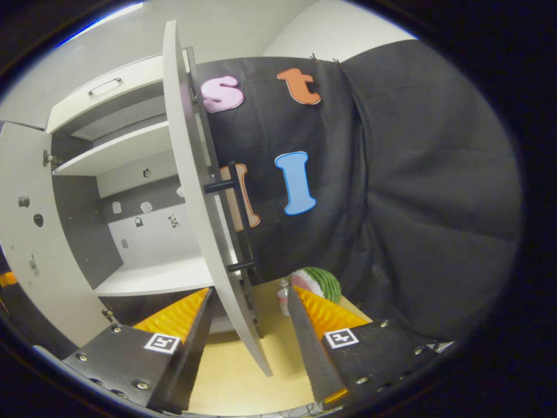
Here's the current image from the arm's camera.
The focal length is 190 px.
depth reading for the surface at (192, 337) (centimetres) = 6.7
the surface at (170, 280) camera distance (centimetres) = 45.3
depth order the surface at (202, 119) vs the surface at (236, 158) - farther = surface at (236, 158)
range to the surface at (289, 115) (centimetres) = 62.8
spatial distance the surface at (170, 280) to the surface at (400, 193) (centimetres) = 83.3
